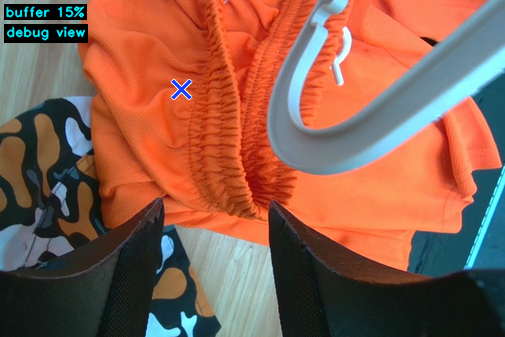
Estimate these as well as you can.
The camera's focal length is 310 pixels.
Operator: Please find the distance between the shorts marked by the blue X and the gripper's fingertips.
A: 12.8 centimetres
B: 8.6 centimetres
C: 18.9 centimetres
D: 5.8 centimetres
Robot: B
